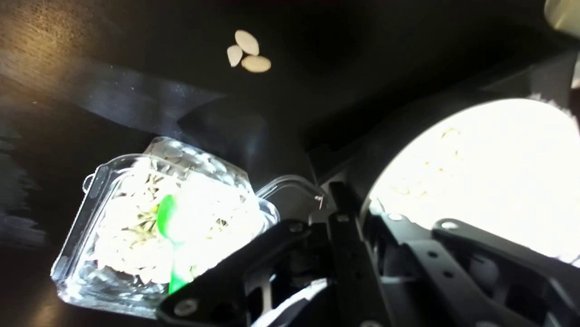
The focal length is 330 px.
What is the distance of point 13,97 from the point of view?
0.821 ft

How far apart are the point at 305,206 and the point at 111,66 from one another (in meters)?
0.224

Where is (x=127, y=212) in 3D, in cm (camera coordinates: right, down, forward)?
(-13.5, 3.8, 27.3)

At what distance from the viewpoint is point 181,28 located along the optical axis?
0.783ft

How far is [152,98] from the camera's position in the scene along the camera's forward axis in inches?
10.53

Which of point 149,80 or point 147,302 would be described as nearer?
point 149,80

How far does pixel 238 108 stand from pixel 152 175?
0.294ft

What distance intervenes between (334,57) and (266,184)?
0.470ft

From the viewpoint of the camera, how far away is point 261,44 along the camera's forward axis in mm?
254

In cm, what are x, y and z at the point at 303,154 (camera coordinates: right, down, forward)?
(1.1, -1.1, 32.7)

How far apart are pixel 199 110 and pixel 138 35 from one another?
0.070 m

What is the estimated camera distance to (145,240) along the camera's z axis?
0.310 meters

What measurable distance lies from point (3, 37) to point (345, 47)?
0.790ft

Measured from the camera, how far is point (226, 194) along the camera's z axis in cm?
27.4

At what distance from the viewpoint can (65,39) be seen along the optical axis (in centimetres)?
23.1

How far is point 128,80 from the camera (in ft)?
0.838

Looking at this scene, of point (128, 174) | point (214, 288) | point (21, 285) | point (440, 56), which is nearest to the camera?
point (214, 288)

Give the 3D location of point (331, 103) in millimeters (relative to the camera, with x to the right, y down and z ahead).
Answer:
(35, -55, 295)

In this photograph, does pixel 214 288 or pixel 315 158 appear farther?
pixel 315 158

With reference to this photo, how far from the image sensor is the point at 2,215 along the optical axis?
31.5cm

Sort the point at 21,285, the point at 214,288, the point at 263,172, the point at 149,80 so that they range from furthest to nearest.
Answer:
the point at 21,285
the point at 263,172
the point at 149,80
the point at 214,288

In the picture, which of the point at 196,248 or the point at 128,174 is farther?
the point at 196,248

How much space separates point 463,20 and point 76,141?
333mm
